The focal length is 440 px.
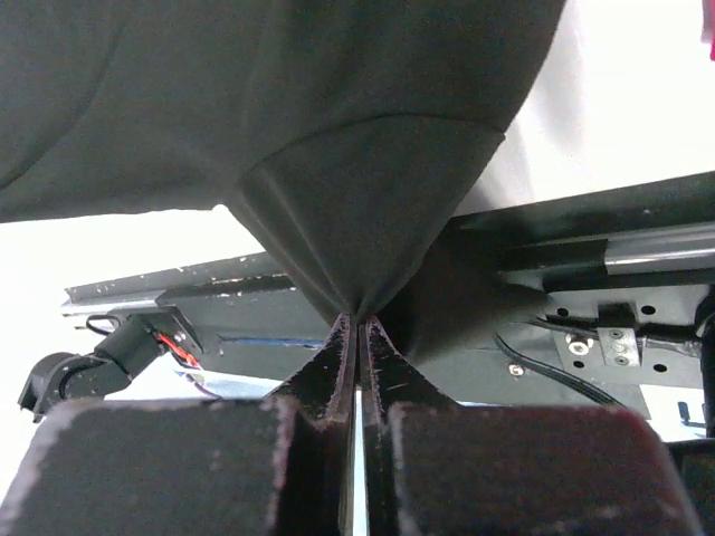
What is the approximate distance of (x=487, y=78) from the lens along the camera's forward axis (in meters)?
0.198

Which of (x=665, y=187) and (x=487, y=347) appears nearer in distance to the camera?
(x=665, y=187)

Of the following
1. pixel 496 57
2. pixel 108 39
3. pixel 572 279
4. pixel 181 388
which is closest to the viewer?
pixel 496 57

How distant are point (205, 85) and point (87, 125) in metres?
0.114

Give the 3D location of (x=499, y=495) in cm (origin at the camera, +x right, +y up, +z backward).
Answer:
(1.0, -1.6, -3.0)

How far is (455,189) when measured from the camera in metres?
0.220

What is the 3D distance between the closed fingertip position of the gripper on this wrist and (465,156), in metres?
0.111

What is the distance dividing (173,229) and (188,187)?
0.339 feet

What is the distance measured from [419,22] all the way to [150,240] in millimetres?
365

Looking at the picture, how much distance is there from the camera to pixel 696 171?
17.9 centimetres

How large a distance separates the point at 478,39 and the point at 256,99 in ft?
0.431

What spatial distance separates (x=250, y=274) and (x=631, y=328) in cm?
30.6

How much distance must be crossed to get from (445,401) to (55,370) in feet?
1.716

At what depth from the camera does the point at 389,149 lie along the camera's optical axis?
22.9cm

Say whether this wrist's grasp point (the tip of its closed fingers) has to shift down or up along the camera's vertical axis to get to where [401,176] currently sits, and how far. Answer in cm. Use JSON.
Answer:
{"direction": "up", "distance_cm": 6.0}

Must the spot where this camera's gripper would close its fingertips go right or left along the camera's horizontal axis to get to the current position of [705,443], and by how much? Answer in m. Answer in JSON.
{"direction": "right", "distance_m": 0.106}

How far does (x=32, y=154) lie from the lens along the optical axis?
0.338 m

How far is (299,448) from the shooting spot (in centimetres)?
3.8

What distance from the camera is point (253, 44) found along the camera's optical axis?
240 mm

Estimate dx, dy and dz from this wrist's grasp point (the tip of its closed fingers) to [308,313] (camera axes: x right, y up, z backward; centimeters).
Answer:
(-3.9, -2.8, -22.9)

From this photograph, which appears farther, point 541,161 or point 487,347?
point 487,347

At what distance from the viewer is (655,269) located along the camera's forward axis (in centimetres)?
20.8

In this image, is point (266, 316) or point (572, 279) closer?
point (572, 279)

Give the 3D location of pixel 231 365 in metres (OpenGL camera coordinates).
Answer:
(-0.151, -0.128, -0.531)

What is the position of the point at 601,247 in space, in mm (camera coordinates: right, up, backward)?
(129, 7, -226)

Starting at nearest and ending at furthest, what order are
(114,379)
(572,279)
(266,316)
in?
(572,279)
(266,316)
(114,379)

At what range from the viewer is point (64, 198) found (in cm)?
36.1
